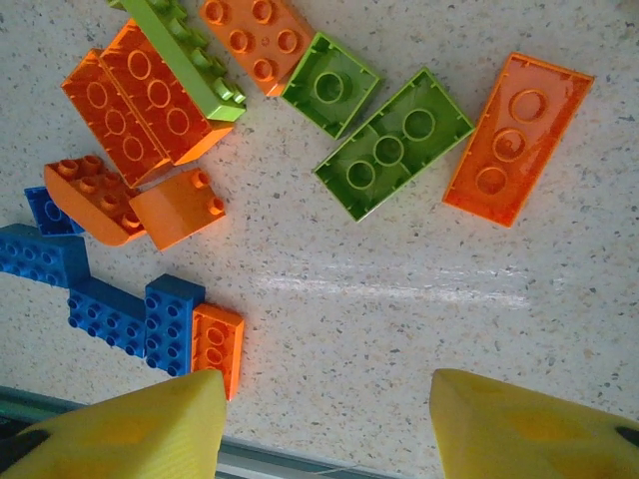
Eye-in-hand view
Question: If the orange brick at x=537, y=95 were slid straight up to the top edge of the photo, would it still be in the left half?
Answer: no

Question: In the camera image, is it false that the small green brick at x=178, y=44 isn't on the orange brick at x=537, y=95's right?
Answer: no

